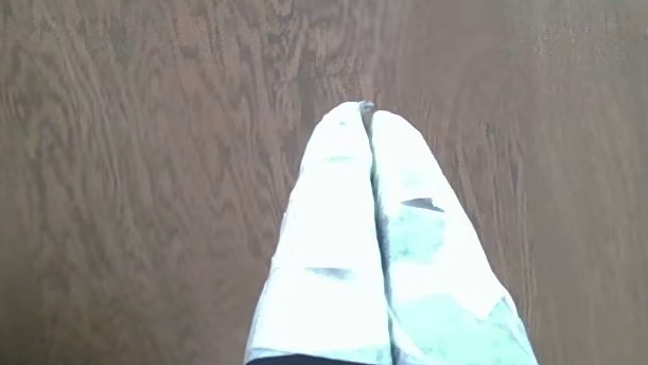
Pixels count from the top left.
- Find how much deeper the spot at <634, 211> is than the spot at <165, 132> in this image.
- 0.118 m
- Can you tell how far the spot at <547, 164> is from the camera?
- 0.776 m
- what depth is the spot at <301, 86> at
- 0.712 m
